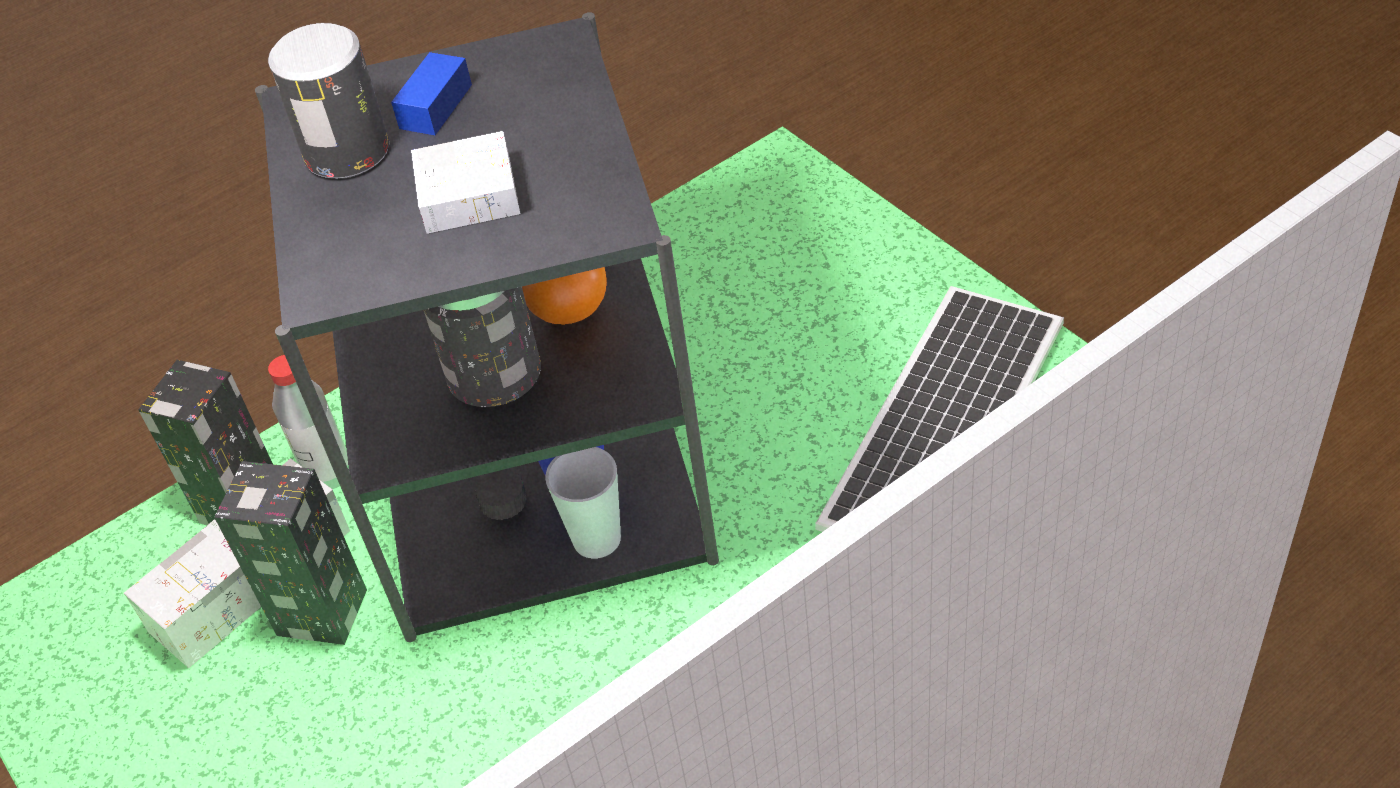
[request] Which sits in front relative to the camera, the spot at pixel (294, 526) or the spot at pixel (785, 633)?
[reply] the spot at pixel (785, 633)
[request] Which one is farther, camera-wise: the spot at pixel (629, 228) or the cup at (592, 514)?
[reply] the cup at (592, 514)
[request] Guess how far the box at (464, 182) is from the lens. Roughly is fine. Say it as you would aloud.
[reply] one hundred thirty centimetres
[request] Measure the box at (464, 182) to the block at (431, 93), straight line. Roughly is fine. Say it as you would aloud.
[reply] thirteen centimetres
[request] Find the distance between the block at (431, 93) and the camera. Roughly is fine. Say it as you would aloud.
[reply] one hundred thirty-eight centimetres
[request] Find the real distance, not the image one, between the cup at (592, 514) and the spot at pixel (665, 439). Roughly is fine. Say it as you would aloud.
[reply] eighteen centimetres
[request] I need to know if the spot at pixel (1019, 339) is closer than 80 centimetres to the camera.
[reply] no
